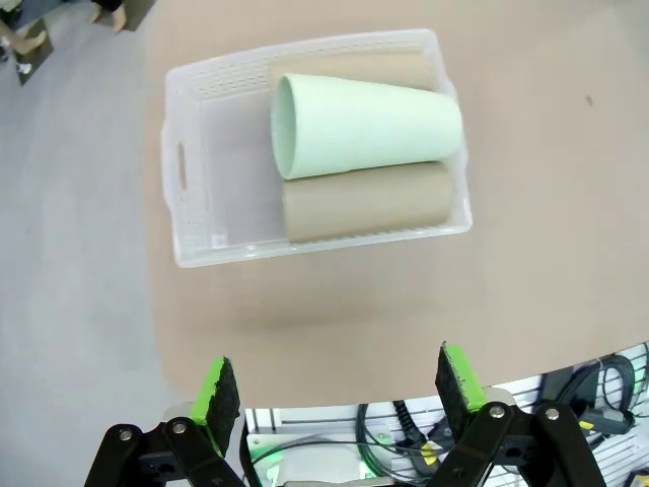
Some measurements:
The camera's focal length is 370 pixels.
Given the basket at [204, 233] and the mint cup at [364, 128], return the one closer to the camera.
mint cup

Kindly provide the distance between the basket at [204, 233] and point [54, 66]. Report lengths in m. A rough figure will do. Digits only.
1.63

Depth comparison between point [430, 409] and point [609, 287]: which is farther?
point [430, 409]

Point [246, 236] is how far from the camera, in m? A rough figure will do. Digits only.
0.41

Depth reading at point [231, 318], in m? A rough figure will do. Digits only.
0.42

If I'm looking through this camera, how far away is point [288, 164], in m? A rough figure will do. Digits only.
0.31

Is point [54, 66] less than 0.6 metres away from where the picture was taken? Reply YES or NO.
NO

